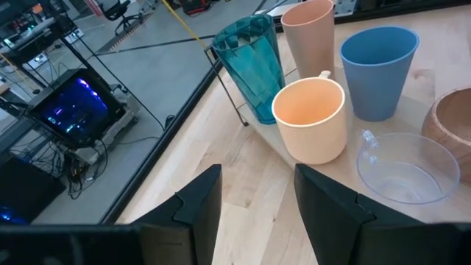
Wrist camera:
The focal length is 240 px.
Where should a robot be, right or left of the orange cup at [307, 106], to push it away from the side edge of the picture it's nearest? Right
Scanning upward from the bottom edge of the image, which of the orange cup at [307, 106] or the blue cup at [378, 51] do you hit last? The blue cup
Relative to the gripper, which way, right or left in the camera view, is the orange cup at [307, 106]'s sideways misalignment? Right
